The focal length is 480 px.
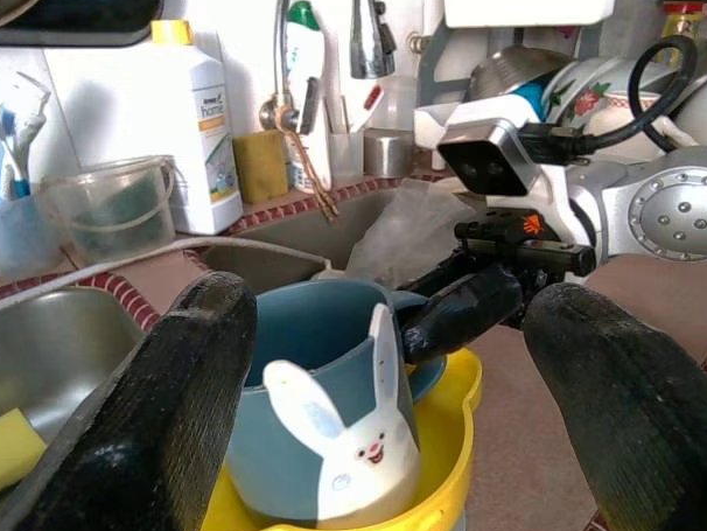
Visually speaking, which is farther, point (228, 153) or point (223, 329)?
point (228, 153)

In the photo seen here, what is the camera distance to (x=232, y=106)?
632 mm

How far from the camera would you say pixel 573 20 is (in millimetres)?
555

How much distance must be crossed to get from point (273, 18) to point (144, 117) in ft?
0.724

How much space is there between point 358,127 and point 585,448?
694 millimetres

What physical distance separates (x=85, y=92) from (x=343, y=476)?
0.519 metres

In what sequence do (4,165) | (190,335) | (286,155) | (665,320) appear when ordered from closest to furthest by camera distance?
(190,335) → (665,320) → (4,165) → (286,155)

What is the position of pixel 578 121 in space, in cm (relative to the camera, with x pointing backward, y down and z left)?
(-63.7, -19.6, -30.6)

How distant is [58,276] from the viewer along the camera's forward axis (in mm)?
483

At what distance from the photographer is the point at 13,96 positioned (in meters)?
0.416

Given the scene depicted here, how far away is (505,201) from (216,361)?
8.73 inches

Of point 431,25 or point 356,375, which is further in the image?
point 431,25

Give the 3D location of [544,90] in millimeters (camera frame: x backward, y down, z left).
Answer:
(-722, -271, -294)

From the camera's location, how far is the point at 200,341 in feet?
0.239

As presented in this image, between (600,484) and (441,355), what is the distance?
14.0 cm

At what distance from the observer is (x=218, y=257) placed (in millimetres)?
563

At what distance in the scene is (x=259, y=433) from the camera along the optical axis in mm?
172

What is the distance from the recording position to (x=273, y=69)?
651 millimetres

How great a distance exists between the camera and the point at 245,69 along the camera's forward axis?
62.6 cm

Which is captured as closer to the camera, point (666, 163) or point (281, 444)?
point (281, 444)

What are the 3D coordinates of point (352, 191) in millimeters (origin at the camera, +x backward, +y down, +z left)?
(-717, -112, 1)

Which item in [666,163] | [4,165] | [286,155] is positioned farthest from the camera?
[286,155]

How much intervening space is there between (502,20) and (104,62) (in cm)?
48.9
